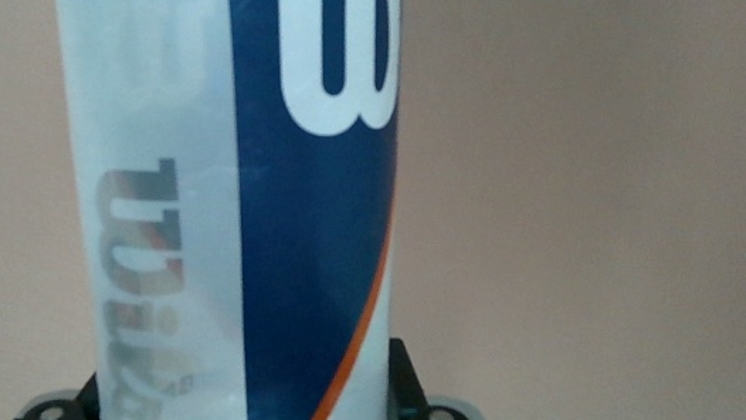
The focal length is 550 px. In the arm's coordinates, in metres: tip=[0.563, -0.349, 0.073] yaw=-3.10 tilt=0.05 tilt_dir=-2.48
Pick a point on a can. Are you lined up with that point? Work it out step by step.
Can: at (229, 153)
Where the gripper would land: (262, 381)
Offset right in the picture ≈ -0.002 m
Offset up in the picture ≈ 0.069 m
Picture right, in the arm's axes = (cos(yaw), sin(yaw)) = (cos(-3.10), sin(-3.10)) = (-0.999, -0.042)
Picture up, in the arm's axes = (-sin(yaw), cos(yaw)) = (0.042, -0.999)
Move = offset right × picture right + offset up × picture up = -0.002 × (-0.999, -0.042) + 0.069 × (0.042, -0.999) = (0.005, -0.069) m
Goal = tip + move = (0.563, -0.349) + (0.005, -0.069) = (0.568, -0.418) m
Distance to move = √(0.005² + (-0.069)²) = 0.069 m
Lined up (within 0.02 m)? 0.069 ≥ 0.02, so no
